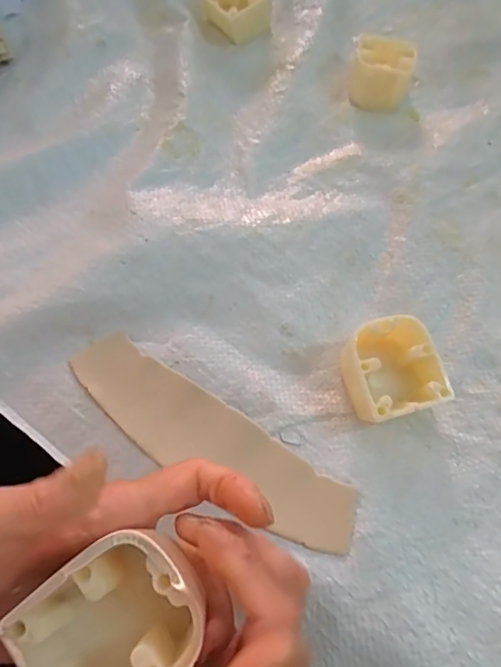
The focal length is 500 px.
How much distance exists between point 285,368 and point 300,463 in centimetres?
6.0

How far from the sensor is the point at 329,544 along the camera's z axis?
264 millimetres

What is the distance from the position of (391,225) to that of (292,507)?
0.689 feet

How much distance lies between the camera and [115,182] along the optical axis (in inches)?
13.90

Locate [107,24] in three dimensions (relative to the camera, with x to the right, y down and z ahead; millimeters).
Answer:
(-127, -275, 440)

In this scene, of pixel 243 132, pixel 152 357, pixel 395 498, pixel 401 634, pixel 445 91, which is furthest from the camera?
pixel 445 91

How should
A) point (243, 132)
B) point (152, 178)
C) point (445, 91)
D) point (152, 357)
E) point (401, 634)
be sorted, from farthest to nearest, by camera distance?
point (445, 91)
point (243, 132)
point (152, 178)
point (152, 357)
point (401, 634)

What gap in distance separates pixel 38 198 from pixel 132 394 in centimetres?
16.8

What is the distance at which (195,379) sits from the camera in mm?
301

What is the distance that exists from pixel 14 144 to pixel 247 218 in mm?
188

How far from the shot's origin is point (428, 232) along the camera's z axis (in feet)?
1.159

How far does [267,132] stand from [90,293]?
0.651 feet

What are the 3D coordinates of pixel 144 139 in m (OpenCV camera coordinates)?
(-0.082, -0.149, 0.382)

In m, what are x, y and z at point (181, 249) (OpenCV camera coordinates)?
(-0.046, -0.056, 0.325)

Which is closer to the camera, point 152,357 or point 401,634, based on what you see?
point 401,634

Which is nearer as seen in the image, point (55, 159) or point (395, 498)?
point (395, 498)

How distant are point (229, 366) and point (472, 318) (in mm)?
164

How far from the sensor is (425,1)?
0.505 metres

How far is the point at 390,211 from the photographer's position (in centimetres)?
36.3

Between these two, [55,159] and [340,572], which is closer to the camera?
[340,572]

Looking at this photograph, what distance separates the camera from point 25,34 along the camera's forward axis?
0.432 metres

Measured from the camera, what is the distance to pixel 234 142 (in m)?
0.391

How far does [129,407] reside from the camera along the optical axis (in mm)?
290
